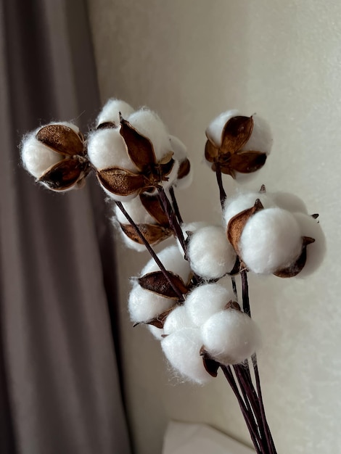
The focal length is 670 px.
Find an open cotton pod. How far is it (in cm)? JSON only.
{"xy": [133, 157], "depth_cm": 42.1}
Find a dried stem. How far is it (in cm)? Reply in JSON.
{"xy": [151, 251], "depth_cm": 44.4}
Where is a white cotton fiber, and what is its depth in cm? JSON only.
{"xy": [270, 241], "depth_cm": 37.5}
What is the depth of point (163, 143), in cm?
43.1
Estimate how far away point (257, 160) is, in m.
0.470
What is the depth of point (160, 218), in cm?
47.9
